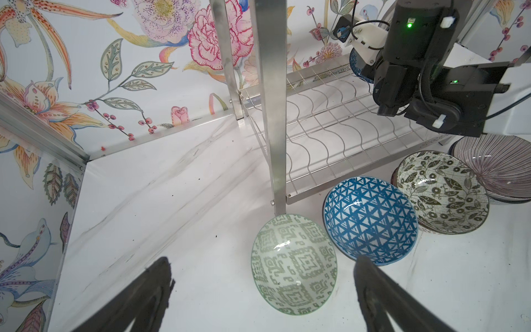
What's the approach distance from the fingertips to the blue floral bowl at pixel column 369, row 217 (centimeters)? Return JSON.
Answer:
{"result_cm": 17.1}
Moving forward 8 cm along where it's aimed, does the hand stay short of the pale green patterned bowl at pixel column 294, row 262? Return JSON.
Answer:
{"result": true}
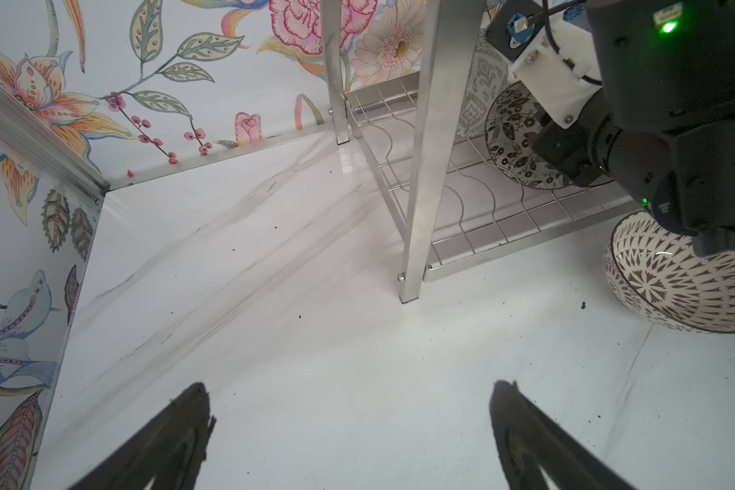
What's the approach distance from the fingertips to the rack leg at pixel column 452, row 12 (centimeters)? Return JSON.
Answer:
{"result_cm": 6.4}
